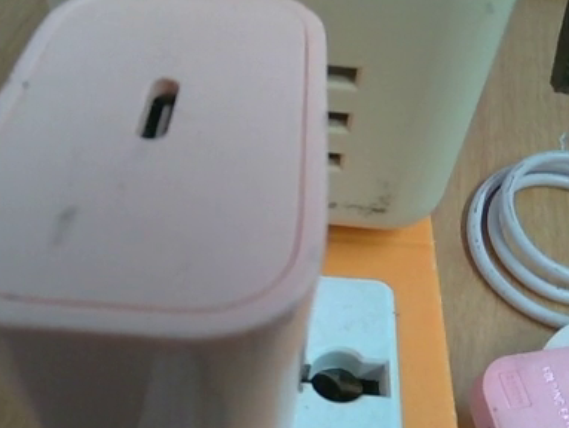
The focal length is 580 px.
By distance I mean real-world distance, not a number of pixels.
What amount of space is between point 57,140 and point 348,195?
46mm

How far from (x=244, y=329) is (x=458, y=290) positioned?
0.901 ft

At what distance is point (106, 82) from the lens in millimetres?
54

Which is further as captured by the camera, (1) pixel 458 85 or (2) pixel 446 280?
(2) pixel 446 280

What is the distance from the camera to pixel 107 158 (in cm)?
4.7

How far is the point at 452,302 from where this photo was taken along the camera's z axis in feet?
0.958

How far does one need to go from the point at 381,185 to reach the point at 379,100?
0.53 inches

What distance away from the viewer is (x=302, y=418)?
73 mm

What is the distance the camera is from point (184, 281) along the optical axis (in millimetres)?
40

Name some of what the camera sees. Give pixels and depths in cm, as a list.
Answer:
- pink plug (135,164): 4.7 cm
- cream plug (181,192): 4.5 cm
- orange strip (428,399): 7.6 cm

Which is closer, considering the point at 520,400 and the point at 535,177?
the point at 520,400

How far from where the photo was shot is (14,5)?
39.9 centimetres

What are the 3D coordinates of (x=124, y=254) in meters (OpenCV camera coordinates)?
(-0.012, 0.003, 0.041)

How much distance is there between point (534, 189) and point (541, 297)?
72 mm

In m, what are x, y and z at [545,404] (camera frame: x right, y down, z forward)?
(0.098, 0.072, 0.217)

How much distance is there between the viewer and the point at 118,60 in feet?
0.183

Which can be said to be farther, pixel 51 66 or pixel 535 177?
pixel 535 177

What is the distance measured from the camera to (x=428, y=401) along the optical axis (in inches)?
2.98
